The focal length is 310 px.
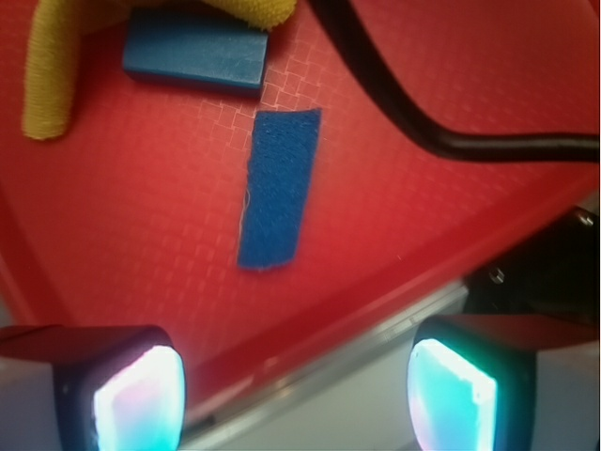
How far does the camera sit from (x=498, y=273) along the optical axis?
0.160 m

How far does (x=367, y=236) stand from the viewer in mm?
168

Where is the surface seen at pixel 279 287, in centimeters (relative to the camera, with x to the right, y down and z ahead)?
(-0.3, 3.1, 16.7)

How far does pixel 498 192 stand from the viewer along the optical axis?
17.3cm

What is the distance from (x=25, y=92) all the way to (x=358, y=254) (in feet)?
0.599

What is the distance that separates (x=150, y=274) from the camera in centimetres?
16.0

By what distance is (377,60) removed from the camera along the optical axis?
159 millimetres

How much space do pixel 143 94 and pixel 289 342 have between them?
146mm

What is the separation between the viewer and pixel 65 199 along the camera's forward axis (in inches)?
6.03

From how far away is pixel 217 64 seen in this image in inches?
5.46

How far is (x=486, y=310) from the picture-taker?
0.527ft

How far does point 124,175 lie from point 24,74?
0.250ft

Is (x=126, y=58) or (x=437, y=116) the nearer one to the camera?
(x=126, y=58)

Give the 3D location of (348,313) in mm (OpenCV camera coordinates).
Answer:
(33, 43, 160)

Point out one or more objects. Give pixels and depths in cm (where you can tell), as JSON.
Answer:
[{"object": "black cable", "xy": [413, 113]}, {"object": "blue sponge", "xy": [279, 188], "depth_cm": 13.9}]

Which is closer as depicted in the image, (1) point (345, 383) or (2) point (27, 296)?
(2) point (27, 296)

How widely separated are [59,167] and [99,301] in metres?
0.072
